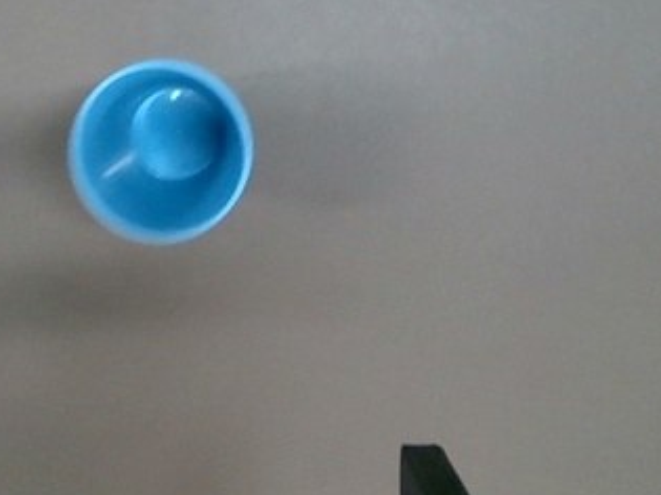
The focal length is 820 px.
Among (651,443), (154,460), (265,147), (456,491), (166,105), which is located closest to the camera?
(456,491)

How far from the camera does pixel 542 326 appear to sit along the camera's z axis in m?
0.514

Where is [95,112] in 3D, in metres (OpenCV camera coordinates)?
(-0.111, -0.064, 0.369)

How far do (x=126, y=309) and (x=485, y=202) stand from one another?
22.2 cm

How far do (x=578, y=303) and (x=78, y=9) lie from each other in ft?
1.119

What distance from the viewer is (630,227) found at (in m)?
0.506

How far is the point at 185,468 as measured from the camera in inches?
20.09

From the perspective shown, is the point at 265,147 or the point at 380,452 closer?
the point at 265,147

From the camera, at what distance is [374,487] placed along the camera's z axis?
20.72 inches

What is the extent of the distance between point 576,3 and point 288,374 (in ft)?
0.896

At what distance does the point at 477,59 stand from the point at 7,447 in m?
0.367

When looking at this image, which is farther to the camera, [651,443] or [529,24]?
[651,443]

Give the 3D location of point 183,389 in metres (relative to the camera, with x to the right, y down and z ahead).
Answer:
(-0.090, 0.086, 0.498)

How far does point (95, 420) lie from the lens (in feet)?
1.629

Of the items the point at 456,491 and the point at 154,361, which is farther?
the point at 154,361

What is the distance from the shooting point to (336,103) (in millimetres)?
469

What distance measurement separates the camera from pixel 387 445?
0.521 m

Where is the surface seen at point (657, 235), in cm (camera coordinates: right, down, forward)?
(19.0, -0.8, 50.9)

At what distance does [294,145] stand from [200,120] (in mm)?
59

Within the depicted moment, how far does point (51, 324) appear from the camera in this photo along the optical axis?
48.0 cm

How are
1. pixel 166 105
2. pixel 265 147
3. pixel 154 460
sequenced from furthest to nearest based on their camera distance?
pixel 154 460 > pixel 265 147 > pixel 166 105

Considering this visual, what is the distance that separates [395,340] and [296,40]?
18.8cm

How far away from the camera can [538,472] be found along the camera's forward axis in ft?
1.757
